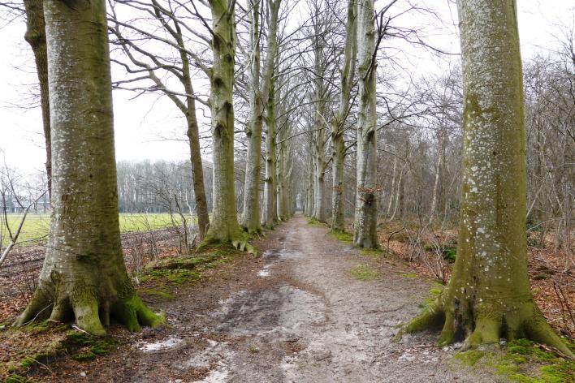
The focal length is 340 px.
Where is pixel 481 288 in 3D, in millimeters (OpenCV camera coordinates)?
(1822, 913, 3162)

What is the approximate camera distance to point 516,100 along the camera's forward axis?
3.20 m

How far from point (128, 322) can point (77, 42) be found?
316cm

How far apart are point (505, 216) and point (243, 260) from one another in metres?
6.43

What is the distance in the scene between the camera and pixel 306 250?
35.3 feet

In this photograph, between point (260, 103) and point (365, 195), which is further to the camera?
point (260, 103)

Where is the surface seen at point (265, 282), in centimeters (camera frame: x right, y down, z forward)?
(-42, 180, 661)

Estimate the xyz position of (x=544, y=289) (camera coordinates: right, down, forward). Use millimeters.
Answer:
(4801, 1828, 6277)

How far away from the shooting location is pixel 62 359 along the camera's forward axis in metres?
2.94

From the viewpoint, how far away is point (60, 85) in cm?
363

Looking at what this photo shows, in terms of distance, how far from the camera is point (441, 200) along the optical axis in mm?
22484

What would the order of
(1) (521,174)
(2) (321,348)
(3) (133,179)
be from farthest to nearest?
(3) (133,179) > (2) (321,348) > (1) (521,174)

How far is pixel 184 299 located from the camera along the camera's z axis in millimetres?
5168

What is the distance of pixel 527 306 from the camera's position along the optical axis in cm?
307

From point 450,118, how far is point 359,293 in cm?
669

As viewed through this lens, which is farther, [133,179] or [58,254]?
[133,179]

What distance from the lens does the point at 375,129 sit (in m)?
9.52

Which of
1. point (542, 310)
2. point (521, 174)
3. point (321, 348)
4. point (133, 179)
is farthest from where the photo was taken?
point (133, 179)

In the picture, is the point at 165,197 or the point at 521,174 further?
the point at 165,197

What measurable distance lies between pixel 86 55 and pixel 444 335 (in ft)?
15.9

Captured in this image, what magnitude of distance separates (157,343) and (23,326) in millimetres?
1267

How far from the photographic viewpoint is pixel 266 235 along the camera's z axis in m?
14.8

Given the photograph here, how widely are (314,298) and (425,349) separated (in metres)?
2.47
